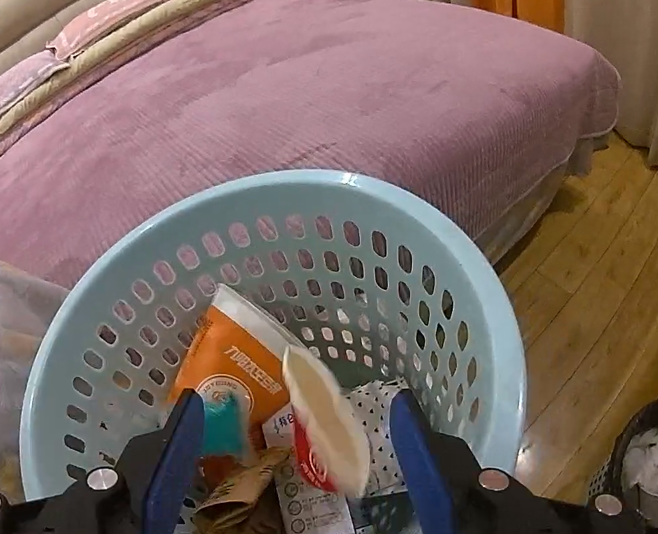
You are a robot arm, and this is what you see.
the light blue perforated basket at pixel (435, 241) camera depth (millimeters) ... 210
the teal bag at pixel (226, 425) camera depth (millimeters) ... 264
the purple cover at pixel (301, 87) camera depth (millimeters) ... 738
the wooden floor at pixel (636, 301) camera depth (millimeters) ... 859
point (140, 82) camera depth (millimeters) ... 1062
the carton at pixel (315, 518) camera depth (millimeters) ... 251
